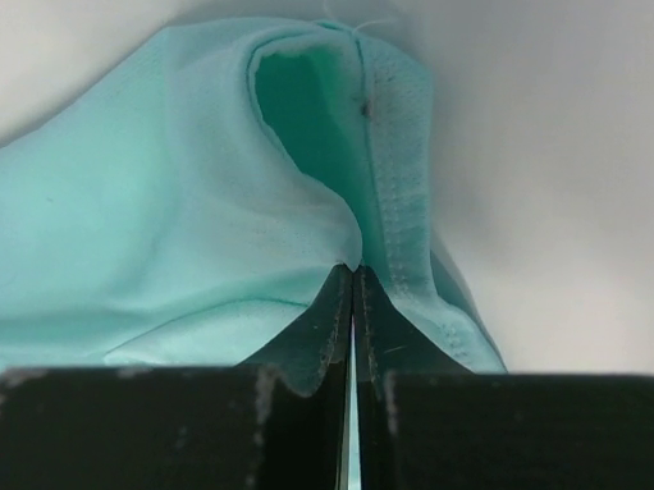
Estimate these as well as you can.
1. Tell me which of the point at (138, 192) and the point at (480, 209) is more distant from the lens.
The point at (138, 192).
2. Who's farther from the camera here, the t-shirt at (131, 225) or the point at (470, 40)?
The t-shirt at (131, 225).
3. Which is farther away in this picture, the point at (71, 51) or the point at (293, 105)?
The point at (71, 51).
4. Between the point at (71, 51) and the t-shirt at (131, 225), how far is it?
2.8in.
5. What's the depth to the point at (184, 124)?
6.4in.
